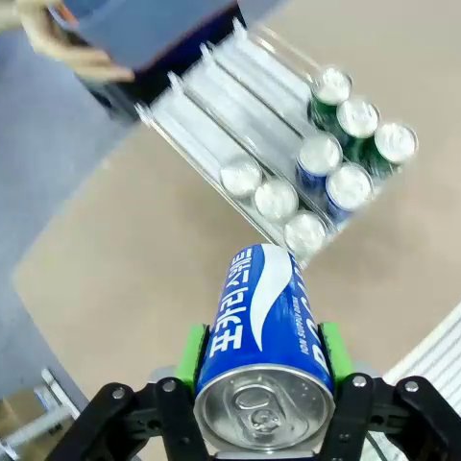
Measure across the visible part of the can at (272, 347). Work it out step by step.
Physical span ~ 4.1 cm
Endpoints: (208, 344), (322, 350)
Span in the image = sqrt((322 - 208)**2 + (350 - 344)**2) = 114 px
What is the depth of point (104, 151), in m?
1.540
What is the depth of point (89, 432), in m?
0.079
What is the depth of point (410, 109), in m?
0.511
